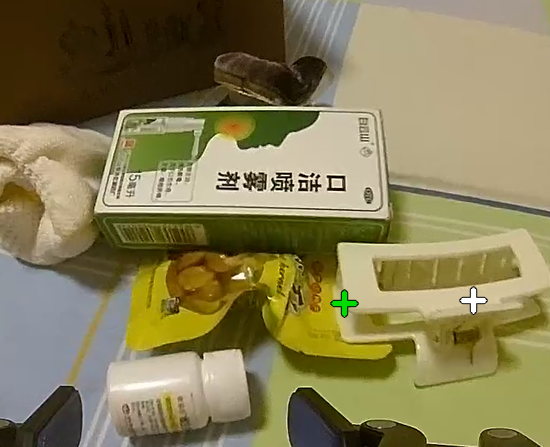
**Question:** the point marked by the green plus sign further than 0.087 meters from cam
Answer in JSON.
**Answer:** {"answer": true}

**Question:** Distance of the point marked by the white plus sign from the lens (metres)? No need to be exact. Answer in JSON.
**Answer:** {"answer_m": 0.19}

